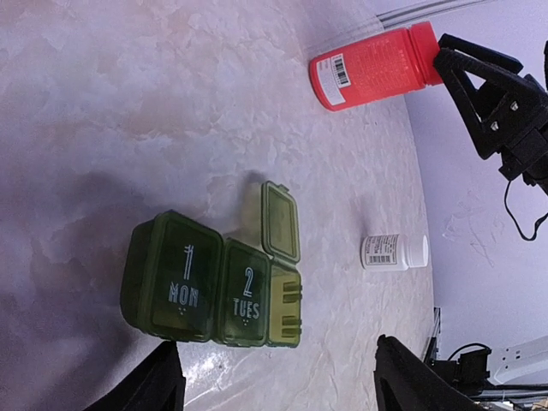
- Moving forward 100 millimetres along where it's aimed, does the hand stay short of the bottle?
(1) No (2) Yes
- 2
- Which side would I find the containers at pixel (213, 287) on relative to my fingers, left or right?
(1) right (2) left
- 2
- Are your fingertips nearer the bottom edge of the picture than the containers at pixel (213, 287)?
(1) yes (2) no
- 1
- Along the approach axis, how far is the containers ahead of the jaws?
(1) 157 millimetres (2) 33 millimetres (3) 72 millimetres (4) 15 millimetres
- 4
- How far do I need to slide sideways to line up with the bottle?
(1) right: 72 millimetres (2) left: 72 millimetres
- 1
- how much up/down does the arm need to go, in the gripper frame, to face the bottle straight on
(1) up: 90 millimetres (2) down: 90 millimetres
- 1
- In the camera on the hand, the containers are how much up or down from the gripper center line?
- Up: 18 millimetres.
